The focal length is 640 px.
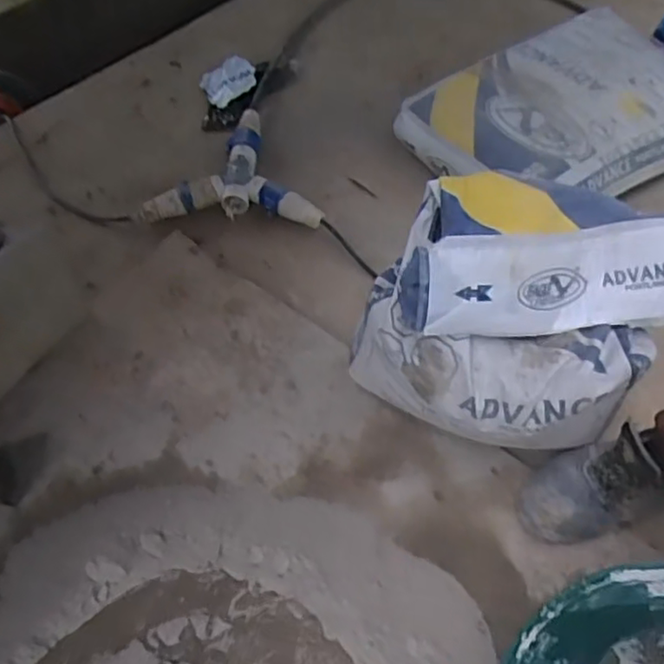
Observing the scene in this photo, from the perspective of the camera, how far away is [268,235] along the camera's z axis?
1.14 metres

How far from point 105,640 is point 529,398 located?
0.57m

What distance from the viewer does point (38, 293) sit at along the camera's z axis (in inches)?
34.83

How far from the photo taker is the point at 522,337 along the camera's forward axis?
2.415 ft

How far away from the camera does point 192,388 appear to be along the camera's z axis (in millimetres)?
971

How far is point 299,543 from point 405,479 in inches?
7.03

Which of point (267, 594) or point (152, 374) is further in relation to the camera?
point (152, 374)

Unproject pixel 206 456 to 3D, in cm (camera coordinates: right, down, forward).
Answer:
(-17.8, 17.7, 90.4)

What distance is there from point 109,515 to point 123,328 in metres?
0.32

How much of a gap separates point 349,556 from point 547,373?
1.084 ft

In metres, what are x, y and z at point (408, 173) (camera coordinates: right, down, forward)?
(0.153, -0.316, 1.271)

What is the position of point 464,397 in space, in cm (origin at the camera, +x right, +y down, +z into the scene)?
(15.3, 7.6, 73.7)

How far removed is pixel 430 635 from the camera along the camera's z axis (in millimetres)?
736

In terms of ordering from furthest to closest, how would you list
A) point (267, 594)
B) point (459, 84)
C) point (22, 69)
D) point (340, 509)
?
1. point (22, 69)
2. point (459, 84)
3. point (340, 509)
4. point (267, 594)

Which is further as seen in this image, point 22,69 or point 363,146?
point 22,69

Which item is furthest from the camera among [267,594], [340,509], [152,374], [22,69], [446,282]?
[22,69]

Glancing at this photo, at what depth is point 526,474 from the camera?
0.89 metres

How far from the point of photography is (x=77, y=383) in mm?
987

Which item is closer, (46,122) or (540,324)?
(540,324)

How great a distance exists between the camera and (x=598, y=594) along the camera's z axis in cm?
53.9

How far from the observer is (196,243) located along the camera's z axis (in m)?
1.13

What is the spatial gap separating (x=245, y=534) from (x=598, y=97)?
957mm

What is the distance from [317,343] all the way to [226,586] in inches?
15.41
